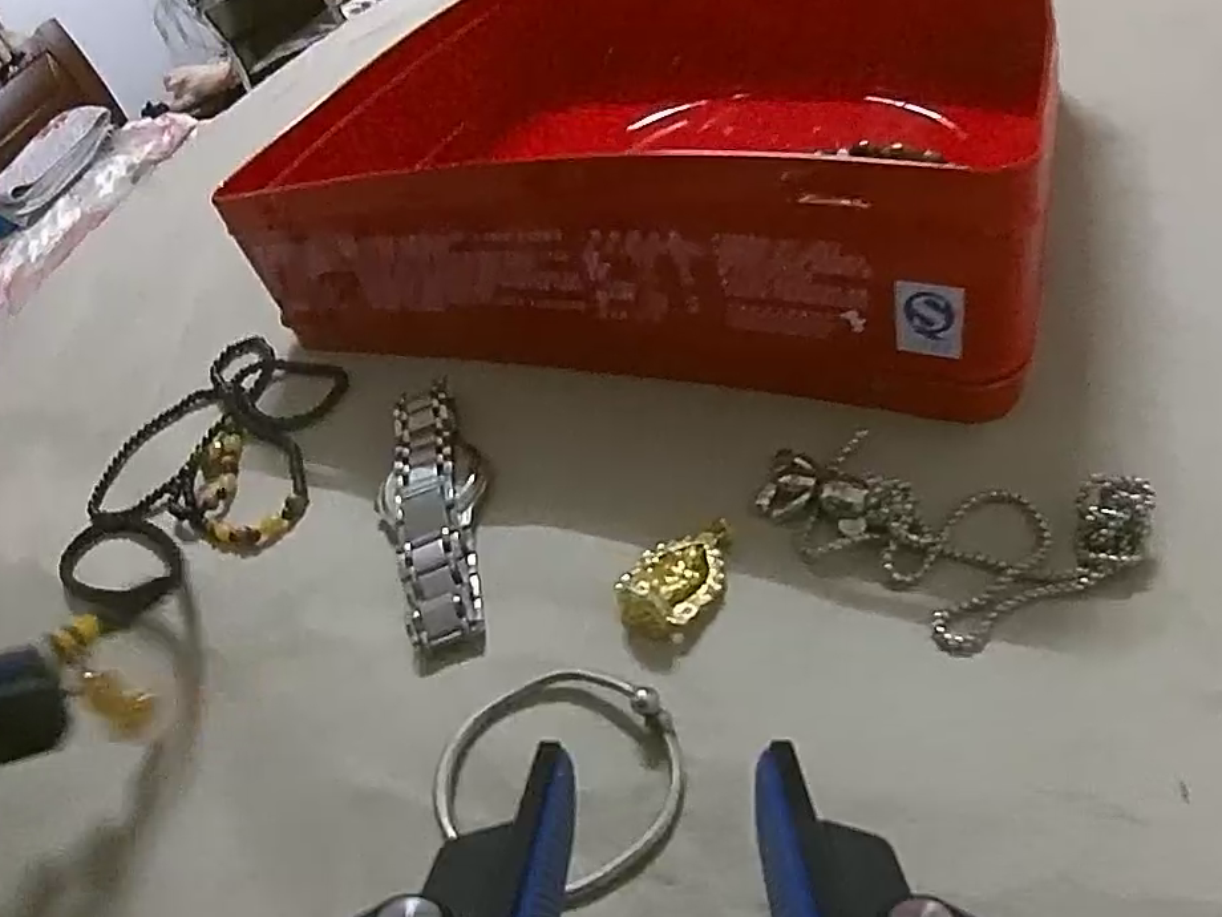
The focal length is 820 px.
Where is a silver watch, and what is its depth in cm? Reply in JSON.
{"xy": [429, 500], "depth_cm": 19.2}
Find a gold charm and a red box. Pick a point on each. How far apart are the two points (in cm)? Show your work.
Gold charm: at (679, 578), depth ≈ 16.8 cm
Red box: at (598, 170), depth ≈ 16.2 cm
Gap across the image ≈ 9.0 cm
Depth gap = 16.8 − 16.2 = 0.6 cm
Straight-line distance = √(gap across the image² + depth gap²) = √(9.0² + 0.6²) = 9.0 cm
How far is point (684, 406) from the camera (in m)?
0.205
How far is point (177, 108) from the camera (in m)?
2.063
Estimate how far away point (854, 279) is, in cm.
16.2
